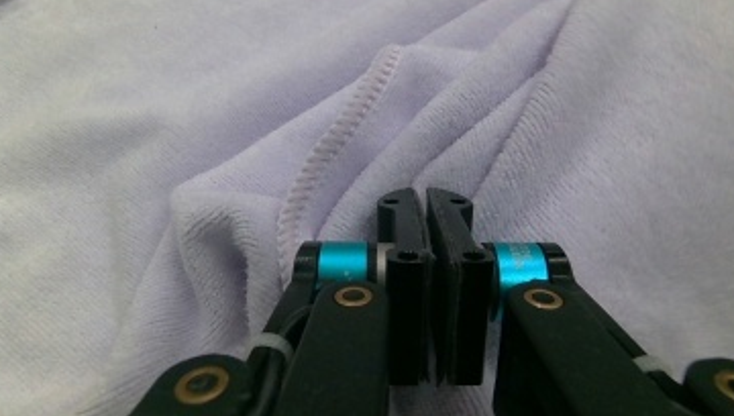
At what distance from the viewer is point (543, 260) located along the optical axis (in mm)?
82

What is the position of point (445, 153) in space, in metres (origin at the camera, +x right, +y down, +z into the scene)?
(0.022, -0.015, 0.126)

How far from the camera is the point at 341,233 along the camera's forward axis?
0.358 feet

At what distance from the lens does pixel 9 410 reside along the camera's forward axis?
11.0cm

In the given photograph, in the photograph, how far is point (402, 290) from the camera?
0.264 ft

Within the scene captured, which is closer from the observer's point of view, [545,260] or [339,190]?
[545,260]

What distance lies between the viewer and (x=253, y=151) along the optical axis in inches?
4.71

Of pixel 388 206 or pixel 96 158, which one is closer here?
pixel 388 206

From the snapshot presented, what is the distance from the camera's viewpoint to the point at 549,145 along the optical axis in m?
0.12

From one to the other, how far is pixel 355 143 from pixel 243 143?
1.64 inches

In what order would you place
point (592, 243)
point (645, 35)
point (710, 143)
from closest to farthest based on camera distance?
point (592, 243) < point (710, 143) < point (645, 35)

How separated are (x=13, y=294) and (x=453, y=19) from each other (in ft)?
0.56

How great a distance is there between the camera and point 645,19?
0.16 meters

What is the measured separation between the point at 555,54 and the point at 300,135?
0.08 metres

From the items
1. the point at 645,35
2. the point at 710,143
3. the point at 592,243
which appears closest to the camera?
the point at 592,243

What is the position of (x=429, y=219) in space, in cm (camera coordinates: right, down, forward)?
(1.4, 0.3, 10.1)

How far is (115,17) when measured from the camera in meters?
0.18

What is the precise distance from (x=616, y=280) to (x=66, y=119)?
0.17 metres

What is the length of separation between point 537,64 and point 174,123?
123mm

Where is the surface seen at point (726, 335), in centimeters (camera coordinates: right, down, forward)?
(8.3, 3.0, 10.0)

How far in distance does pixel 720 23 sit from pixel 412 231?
0.16 metres

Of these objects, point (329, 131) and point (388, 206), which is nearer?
point (388, 206)

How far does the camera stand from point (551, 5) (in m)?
0.16
